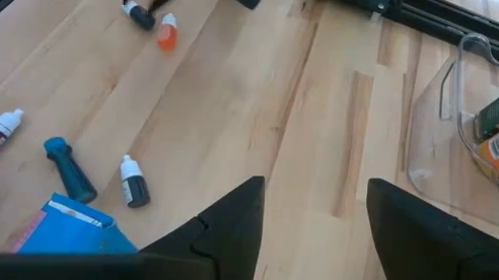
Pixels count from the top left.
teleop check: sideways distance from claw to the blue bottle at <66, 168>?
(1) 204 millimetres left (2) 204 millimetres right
(1) 204 millimetres left
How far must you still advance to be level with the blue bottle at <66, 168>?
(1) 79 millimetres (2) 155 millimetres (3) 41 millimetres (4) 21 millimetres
(2) 155 millimetres
